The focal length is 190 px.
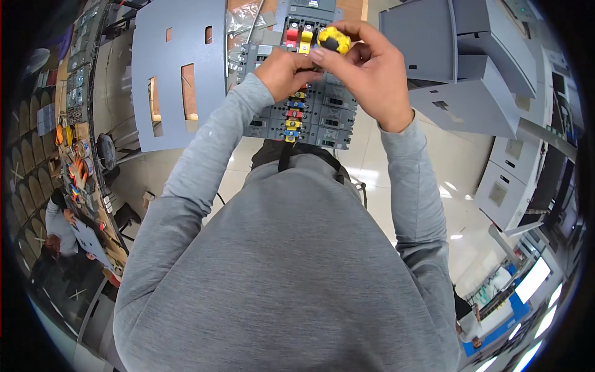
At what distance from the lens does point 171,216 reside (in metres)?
0.21

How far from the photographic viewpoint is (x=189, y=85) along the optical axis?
466mm

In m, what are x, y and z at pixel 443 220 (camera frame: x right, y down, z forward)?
(0.222, 0.062, 0.230)

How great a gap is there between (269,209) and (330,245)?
9.3 centimetres

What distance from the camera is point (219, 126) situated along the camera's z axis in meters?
0.25

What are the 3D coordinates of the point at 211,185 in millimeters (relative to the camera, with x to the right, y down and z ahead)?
(-138, 8, 279)

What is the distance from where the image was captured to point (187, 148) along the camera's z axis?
255 mm

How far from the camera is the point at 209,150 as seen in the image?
0.25 metres

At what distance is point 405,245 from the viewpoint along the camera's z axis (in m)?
0.26

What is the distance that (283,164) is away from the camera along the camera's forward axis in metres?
0.44

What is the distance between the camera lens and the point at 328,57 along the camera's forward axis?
0.549 feet

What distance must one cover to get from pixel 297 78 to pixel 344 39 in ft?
0.40

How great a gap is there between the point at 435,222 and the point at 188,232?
35.2cm

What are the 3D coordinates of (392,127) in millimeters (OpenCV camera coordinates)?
(104, -59, 191)

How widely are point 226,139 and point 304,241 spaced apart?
0.18m

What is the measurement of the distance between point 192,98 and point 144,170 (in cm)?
110.4

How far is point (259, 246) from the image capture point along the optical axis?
188 millimetres
